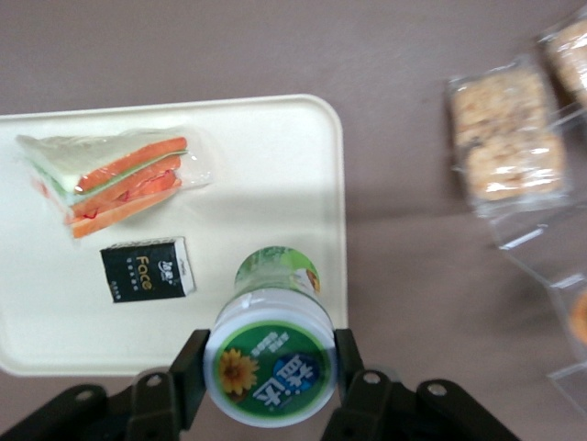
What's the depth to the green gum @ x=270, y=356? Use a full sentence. Relative to the camera, the green gum @ x=270, y=356 sits at a depth of 0.136 meters.
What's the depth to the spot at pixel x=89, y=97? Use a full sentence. Relative to the camera, the spot at pixel x=89, y=97 sits at a depth of 0.318 meters.
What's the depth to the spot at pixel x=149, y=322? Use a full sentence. Relative to the camera, the spot at pixel x=149, y=322 sits at a depth of 0.364 meters.
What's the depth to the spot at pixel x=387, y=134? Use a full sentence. Relative to the camera, the spot at pixel x=387, y=134 sits at a depth of 0.308 meters.
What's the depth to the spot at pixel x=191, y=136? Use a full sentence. Relative to the camera, the spot at pixel x=191, y=136 sits at a depth of 0.318 meters.
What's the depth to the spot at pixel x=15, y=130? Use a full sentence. Relative to the camera, the spot at pixel x=15, y=130 sits at a depth of 0.328 meters.
